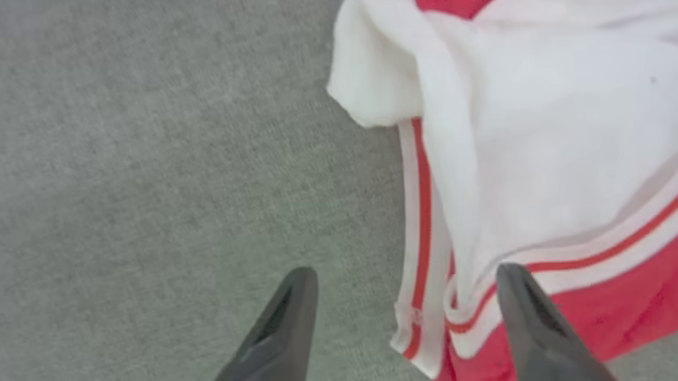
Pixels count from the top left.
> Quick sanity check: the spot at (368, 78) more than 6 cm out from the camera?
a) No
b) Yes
b
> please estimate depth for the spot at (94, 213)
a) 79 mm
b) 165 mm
b
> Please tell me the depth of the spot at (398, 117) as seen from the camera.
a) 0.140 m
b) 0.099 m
a
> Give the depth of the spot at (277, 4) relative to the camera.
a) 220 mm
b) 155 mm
b
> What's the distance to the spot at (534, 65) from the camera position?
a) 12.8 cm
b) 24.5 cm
a
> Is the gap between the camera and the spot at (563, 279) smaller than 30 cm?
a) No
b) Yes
b
